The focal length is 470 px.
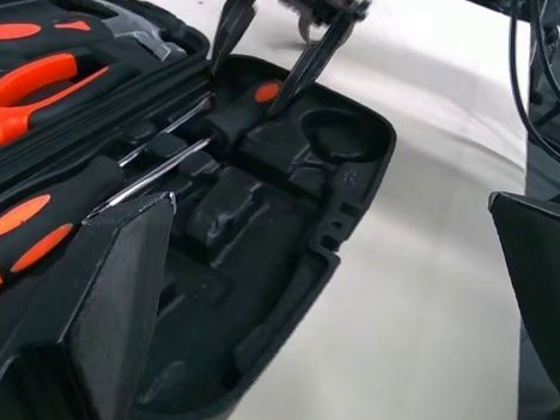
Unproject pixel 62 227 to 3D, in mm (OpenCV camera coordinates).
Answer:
(-89, 7, 195)

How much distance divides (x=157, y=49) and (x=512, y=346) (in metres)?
0.275

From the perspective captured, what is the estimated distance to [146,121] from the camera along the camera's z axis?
25.3 centimetres

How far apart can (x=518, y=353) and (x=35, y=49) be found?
306mm

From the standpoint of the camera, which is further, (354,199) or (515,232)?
(354,199)

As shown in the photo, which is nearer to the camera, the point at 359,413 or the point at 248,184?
the point at 359,413

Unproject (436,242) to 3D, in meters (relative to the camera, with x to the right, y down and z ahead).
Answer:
(0.090, 0.019, 0.270)

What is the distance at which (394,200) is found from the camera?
0.290 m

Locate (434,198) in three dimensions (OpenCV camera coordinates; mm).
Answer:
(100, -8, 301)

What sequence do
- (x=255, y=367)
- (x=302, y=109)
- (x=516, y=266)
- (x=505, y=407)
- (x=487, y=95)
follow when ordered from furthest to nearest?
1. (x=487, y=95)
2. (x=302, y=109)
3. (x=505, y=407)
4. (x=255, y=367)
5. (x=516, y=266)

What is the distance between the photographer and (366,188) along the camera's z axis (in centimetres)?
25.4

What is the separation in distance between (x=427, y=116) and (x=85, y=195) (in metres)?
0.279

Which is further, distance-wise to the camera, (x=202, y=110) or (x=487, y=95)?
(x=487, y=95)

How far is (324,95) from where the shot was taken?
31.3cm

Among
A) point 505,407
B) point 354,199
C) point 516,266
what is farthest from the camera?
point 354,199

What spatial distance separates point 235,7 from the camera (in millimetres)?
287

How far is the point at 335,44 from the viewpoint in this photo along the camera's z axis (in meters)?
0.282

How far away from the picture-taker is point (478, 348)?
0.730 feet

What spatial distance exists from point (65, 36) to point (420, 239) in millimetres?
246

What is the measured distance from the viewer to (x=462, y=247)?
27.3 centimetres

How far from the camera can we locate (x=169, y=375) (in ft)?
0.555

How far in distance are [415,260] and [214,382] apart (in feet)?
0.437

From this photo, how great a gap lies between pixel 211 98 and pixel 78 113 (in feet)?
0.269
